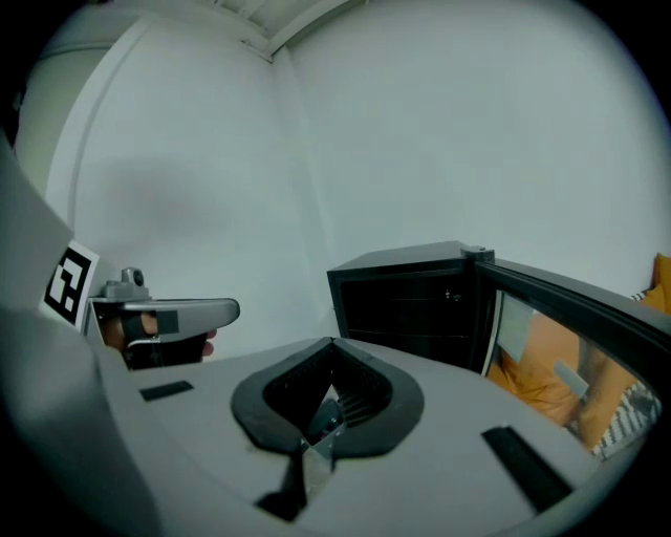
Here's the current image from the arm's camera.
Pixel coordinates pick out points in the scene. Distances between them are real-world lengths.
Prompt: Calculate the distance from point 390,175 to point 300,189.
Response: 18.1in

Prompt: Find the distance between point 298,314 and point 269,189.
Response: 25.1in

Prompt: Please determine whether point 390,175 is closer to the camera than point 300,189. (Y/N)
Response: Y

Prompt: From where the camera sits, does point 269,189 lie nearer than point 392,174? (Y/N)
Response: N

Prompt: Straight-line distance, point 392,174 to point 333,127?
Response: 16.0in

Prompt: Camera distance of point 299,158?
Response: 29.6in

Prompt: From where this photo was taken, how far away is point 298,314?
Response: 30.3in

